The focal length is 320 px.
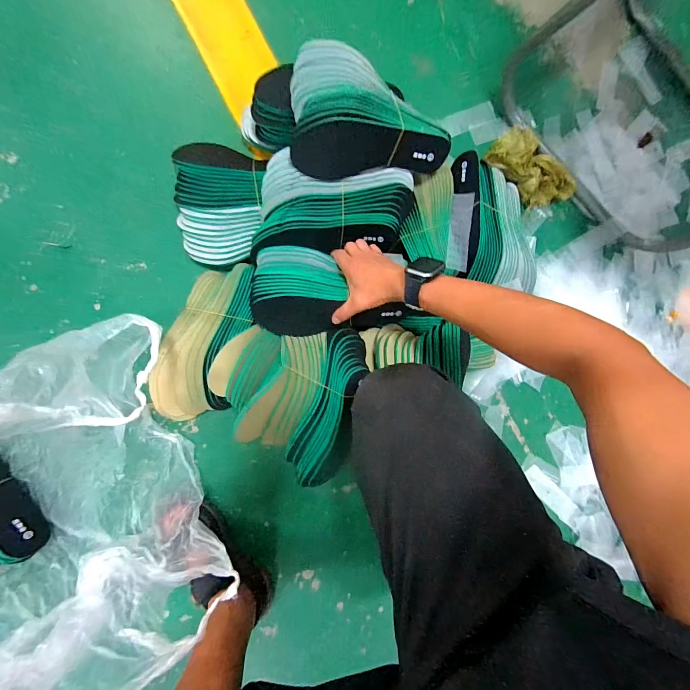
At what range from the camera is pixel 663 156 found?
2.601 feet

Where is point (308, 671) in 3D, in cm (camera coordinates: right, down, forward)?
(-7.1, 63.1, 61.7)

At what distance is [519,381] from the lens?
0.69 meters

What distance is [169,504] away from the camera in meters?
0.54

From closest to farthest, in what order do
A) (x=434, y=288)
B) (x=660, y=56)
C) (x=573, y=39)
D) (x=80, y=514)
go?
(x=434, y=288) → (x=80, y=514) → (x=573, y=39) → (x=660, y=56)

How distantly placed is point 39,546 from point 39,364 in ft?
1.17

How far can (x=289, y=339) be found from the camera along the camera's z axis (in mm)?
528

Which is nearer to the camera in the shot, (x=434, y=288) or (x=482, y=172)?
(x=434, y=288)

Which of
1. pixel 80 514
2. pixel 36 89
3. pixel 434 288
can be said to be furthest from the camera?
pixel 36 89

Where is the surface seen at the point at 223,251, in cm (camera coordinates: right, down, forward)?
(-22.0, -17.0, 58.0)

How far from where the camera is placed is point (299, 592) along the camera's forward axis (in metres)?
0.62

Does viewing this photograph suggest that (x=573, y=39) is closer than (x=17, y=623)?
No

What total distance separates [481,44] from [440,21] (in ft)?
0.38

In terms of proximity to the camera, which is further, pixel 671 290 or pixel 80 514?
pixel 671 290

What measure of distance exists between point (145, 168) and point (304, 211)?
317mm

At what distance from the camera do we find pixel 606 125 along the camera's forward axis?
2.524ft

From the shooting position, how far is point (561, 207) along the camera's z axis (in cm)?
71.5

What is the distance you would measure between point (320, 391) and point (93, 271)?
0.47m

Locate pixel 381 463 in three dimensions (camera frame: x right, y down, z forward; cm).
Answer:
(4.1, 13.3, 35.9)

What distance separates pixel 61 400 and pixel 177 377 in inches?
6.18

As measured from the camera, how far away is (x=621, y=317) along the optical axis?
737 millimetres

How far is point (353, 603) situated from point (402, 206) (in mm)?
772

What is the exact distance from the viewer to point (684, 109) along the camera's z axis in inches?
33.55
